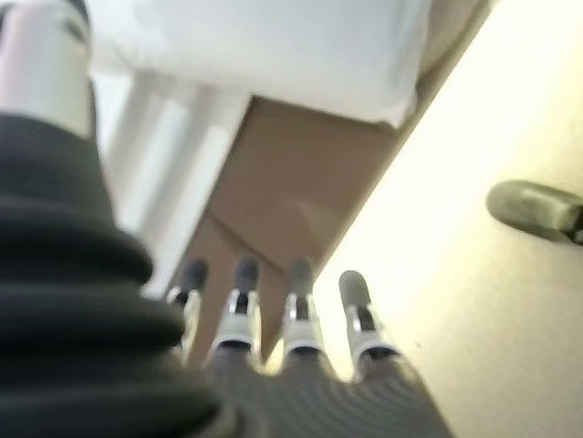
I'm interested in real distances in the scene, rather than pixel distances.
Q: How far is the point at (498,97) to the point at (186,186)? A rough figure will do. Tell me briefly.
A: Roughly 45 cm in a straight line.
Q: At what distance from the camera does the point at (233,247) appear? A rough figure will do. Tell me briefly.
A: 47 cm, roughly.
Q: Tell me the distance between the point at (180,241) and the point at (560,306). A rough figure will do. Tell me briefly.
A: 50 cm
Q: Which is the far one, the point at (186,186) or the point at (498,97)? Tell me briefly.
A: The point at (498,97) sits farther back.
